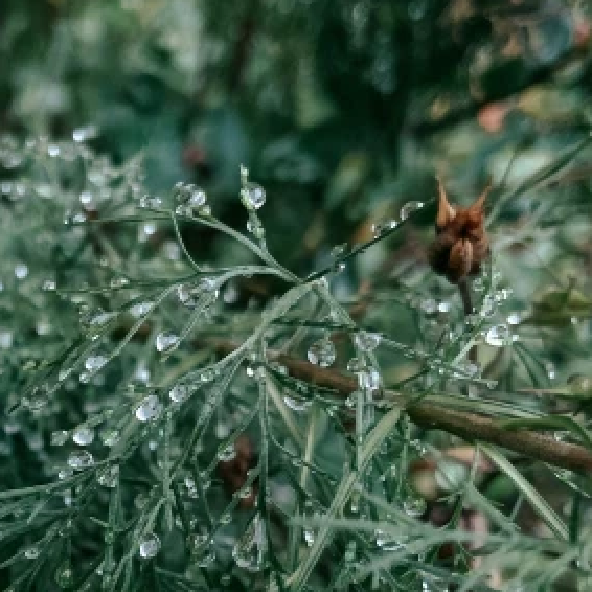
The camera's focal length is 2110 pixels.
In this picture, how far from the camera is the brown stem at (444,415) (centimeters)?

I'd estimate 26.8 cm.

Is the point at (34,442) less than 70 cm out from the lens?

Yes.

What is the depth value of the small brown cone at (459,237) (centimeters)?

Roughly 28.7 cm from the viewpoint.

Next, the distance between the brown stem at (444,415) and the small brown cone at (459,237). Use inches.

Just about 1.2 in.

